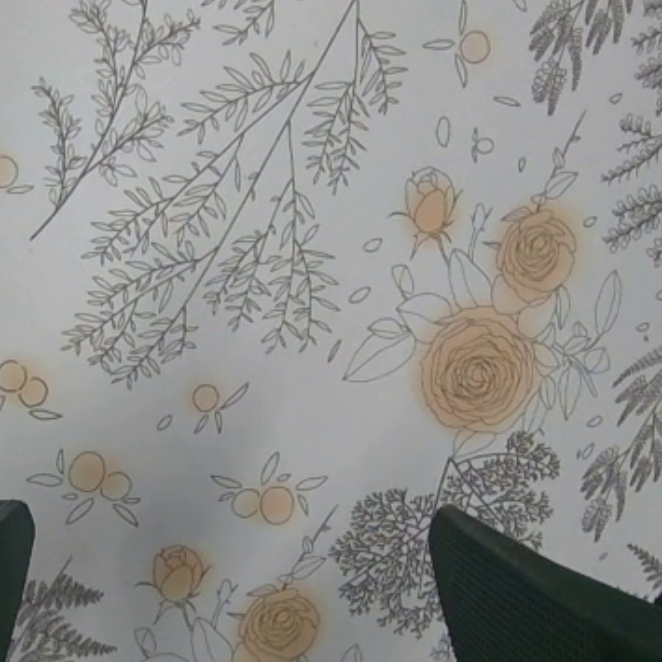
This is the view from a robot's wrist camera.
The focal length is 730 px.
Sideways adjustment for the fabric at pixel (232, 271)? 0.1 cm to the right
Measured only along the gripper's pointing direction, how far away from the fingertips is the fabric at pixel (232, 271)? approximately 9.5 cm
